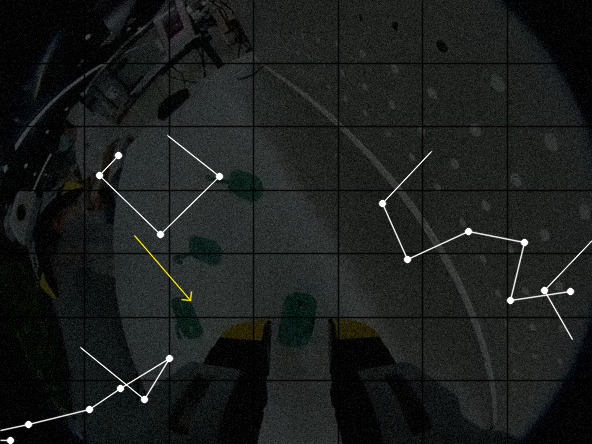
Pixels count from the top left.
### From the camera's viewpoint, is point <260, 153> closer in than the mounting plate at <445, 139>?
No

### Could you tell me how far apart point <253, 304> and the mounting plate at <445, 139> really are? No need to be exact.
I'd say 18 cm.

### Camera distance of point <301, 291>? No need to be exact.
The depth is 15 cm.

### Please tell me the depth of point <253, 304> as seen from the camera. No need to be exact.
Estimated at 15 cm.

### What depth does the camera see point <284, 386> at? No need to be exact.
Maybe 12 cm.

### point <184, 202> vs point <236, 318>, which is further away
My answer is point <184, 202>.

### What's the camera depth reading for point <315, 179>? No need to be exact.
Point <315, 179> sits about 17 cm away.

